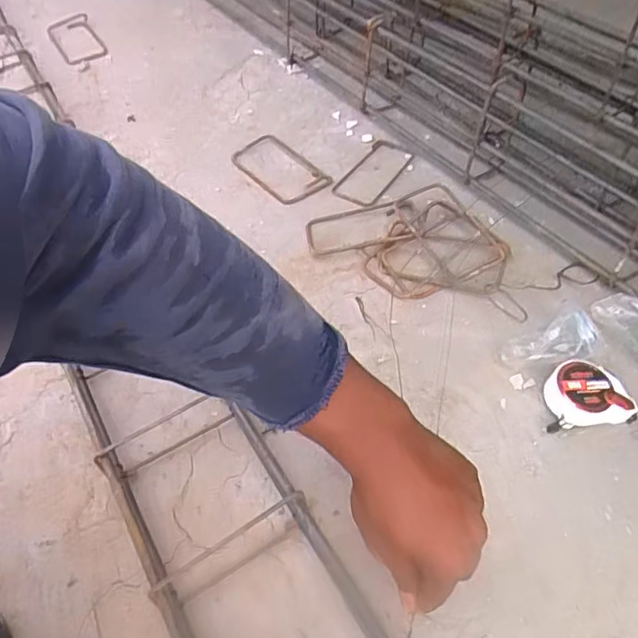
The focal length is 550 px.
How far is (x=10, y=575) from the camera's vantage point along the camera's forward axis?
0.513m

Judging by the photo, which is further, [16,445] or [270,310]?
[16,445]

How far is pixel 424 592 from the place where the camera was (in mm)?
391

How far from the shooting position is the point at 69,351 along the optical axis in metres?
0.318

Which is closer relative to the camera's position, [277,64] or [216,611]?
[216,611]

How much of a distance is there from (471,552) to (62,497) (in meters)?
0.400

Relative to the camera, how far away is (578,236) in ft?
2.471

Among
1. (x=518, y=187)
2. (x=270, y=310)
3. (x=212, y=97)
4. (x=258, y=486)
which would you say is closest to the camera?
(x=270, y=310)

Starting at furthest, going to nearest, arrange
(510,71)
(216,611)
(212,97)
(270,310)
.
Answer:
(212,97) → (510,71) → (216,611) → (270,310)

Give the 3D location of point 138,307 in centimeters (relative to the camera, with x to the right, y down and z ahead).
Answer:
(-9.4, -0.6, 28.7)

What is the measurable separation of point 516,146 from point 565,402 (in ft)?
1.349

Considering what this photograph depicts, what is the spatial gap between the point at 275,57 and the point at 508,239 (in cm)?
59.9

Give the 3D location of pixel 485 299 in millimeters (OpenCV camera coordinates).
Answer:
(203, -24, 675)

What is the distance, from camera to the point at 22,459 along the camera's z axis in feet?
1.907

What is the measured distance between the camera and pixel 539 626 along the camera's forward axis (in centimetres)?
46.6

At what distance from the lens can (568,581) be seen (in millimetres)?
485

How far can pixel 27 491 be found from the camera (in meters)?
0.561

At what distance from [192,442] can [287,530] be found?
139 millimetres

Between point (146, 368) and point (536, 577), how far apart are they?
0.384 m

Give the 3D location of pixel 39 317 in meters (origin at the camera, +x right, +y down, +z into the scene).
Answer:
(-0.139, -0.001, 0.276)

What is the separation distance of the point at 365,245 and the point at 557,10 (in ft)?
1.194

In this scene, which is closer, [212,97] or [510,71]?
[510,71]

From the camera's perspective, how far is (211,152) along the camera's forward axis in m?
0.892
